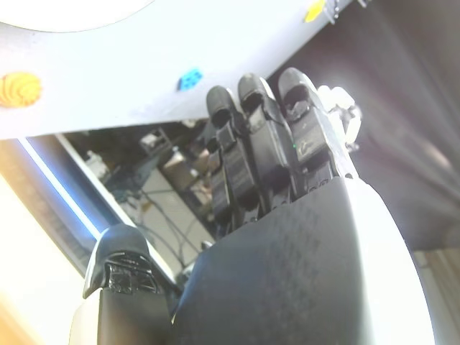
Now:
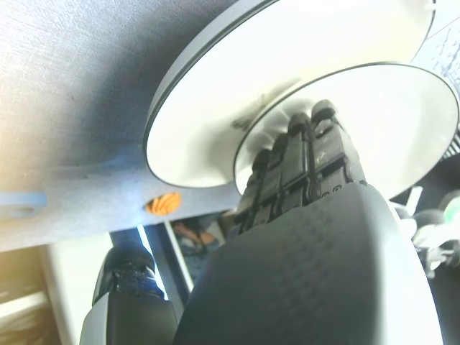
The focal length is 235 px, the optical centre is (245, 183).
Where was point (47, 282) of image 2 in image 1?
out of view
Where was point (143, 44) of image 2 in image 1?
out of view
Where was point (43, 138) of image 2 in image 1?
out of view
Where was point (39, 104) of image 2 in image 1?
out of view
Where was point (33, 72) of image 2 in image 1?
out of view
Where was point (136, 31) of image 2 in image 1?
out of view
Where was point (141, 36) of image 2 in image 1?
out of view
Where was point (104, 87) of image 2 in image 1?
out of view
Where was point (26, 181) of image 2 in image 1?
out of view
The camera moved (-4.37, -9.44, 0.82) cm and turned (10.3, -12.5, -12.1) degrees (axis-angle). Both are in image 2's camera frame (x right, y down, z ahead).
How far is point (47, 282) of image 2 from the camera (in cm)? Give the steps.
Match in image 1: out of view, so can't triangulate
Estimated depth ≈ 47.0 cm
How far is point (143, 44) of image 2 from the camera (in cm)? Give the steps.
Match in image 1: out of view, so can't triangulate
Estimated depth ≈ 10.2 cm
